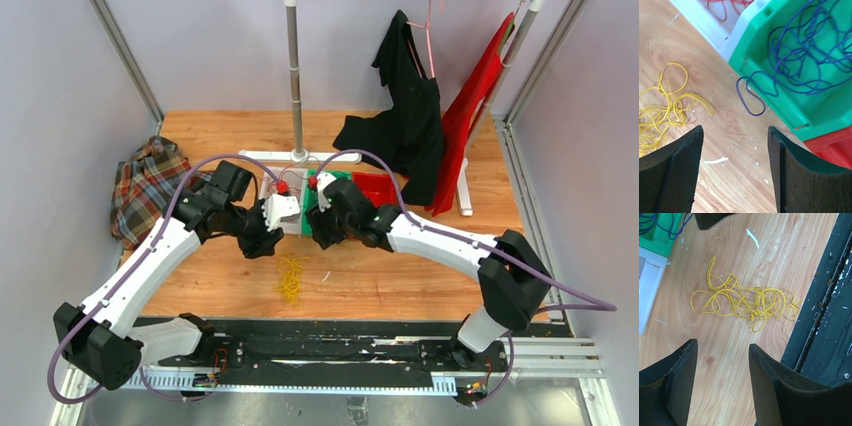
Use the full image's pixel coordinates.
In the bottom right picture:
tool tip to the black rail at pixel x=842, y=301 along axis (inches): 5.7
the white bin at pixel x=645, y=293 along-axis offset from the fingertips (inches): 4.6
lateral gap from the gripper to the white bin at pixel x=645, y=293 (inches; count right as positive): -4.4
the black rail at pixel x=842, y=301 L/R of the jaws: right
